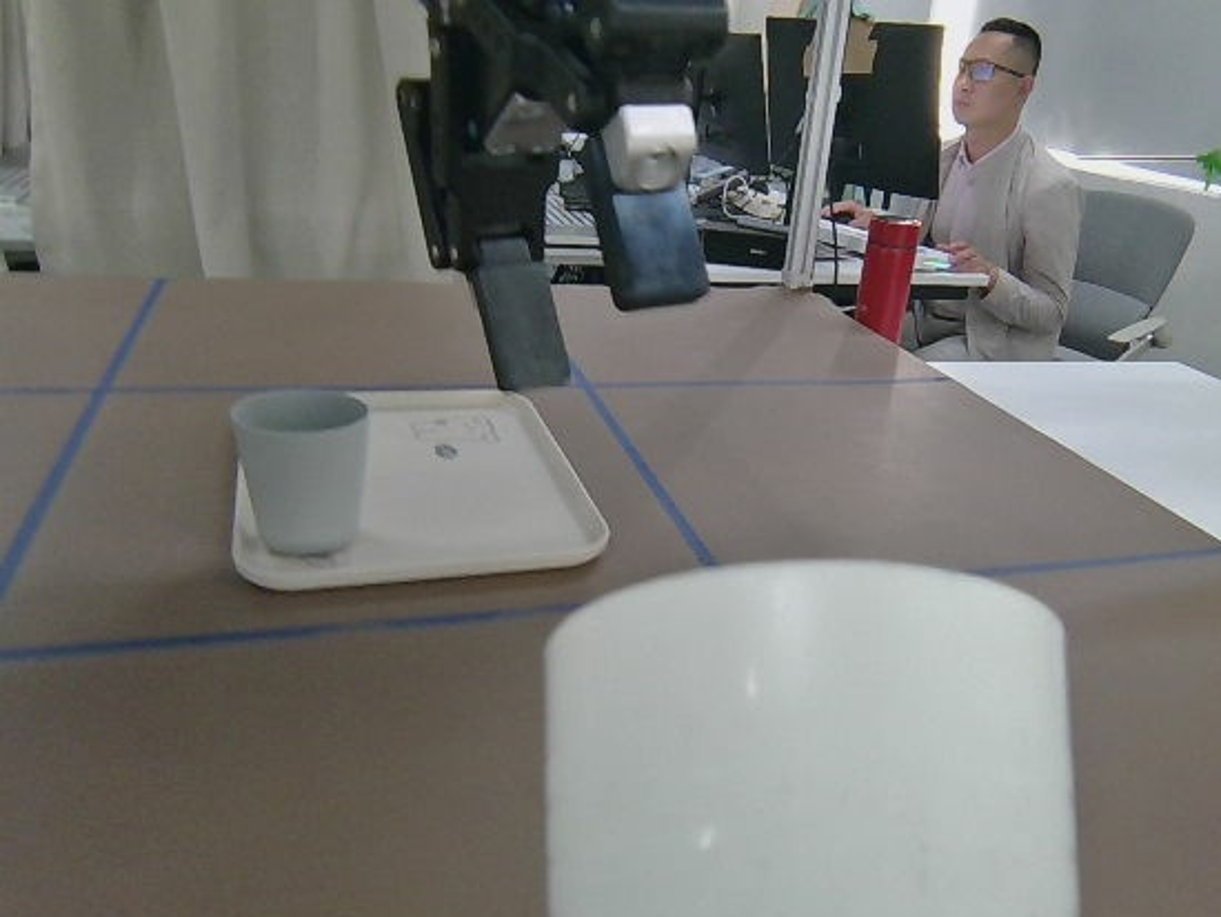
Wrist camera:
Of the red bottle and the cup @ (303, 438), which lies nearer to the camera? The nearer one is the cup.
